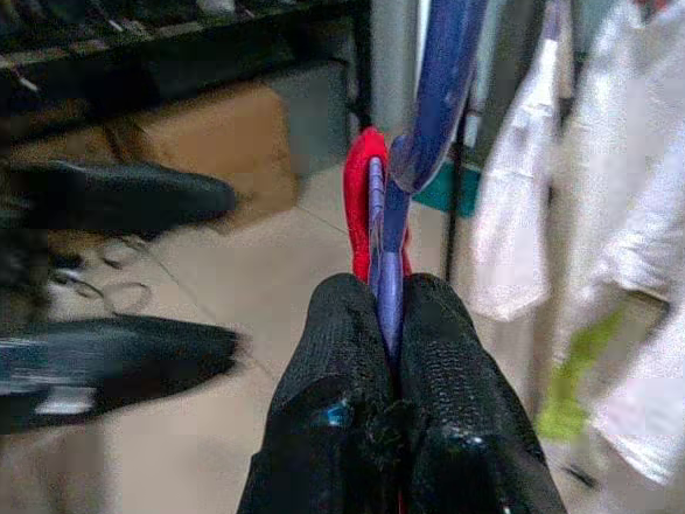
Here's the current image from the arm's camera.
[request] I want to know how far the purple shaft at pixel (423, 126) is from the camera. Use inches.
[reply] 2.4
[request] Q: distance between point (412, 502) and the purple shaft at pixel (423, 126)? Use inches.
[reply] 1.9
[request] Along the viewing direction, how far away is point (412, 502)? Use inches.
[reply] 2.4
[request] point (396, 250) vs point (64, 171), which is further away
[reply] point (64, 171)
